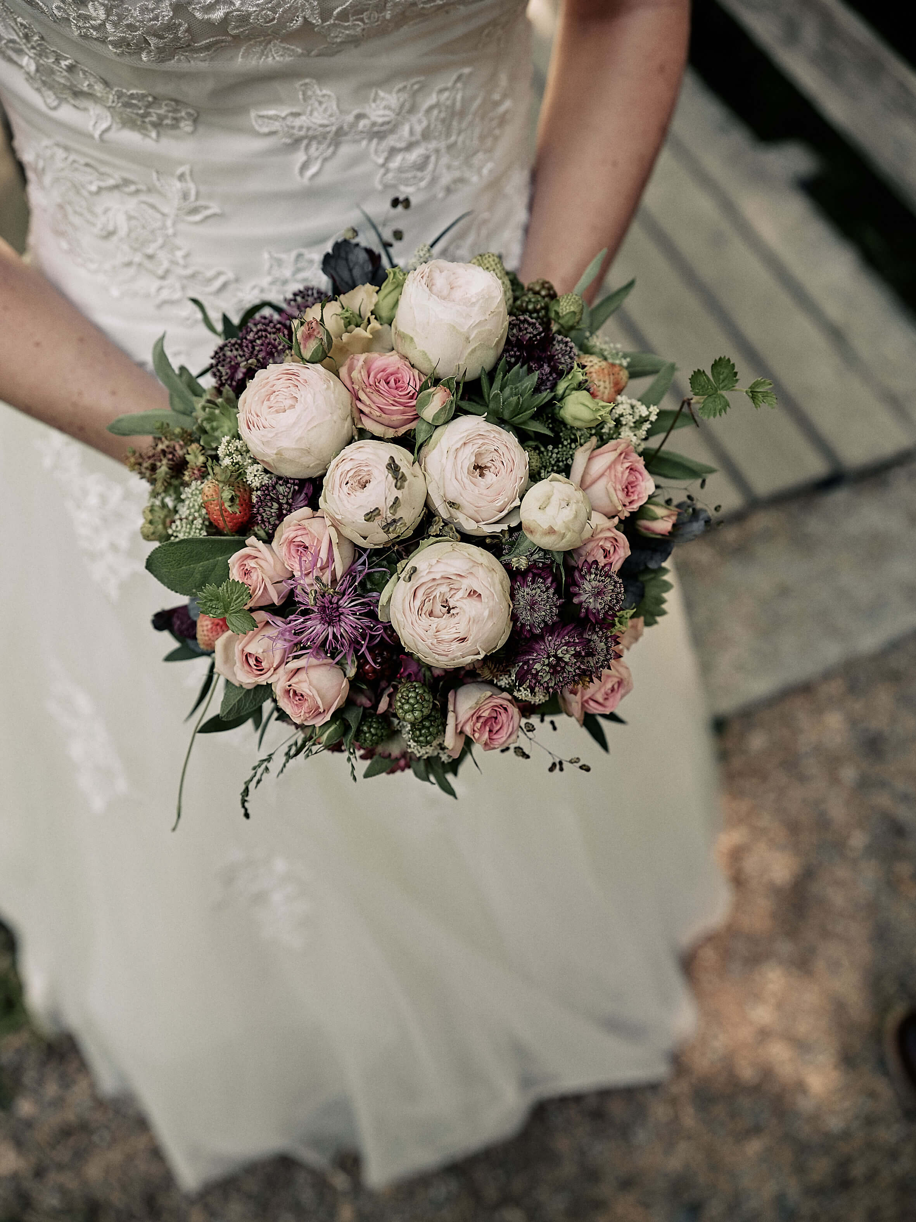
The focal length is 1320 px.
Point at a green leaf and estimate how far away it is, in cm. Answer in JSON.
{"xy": [193, 562], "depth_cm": 73.1}
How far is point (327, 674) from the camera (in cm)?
70.3
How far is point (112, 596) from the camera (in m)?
1.038
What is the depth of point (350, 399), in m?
0.720
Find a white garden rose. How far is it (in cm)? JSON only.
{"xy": [452, 605], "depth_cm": 66.5}
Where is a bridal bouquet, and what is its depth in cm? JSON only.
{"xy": [419, 513], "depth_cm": 70.5}
